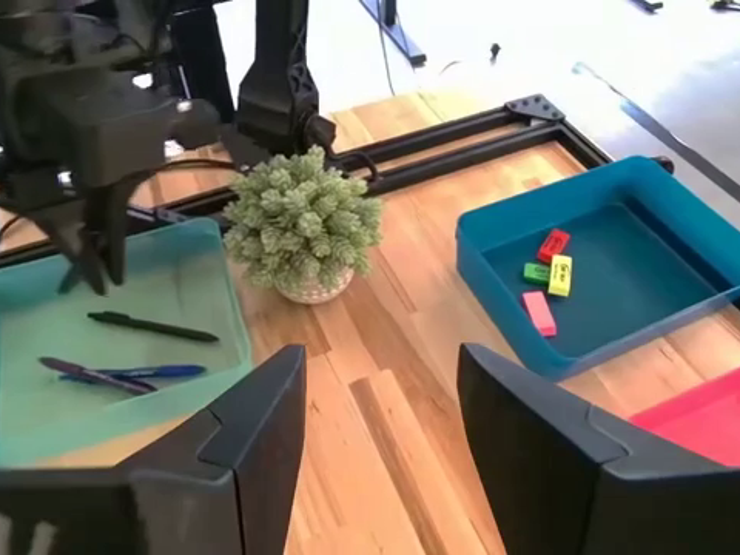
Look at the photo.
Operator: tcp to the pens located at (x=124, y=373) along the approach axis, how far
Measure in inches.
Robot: 12.6 inches.
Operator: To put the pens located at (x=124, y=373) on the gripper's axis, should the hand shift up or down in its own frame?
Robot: Down.
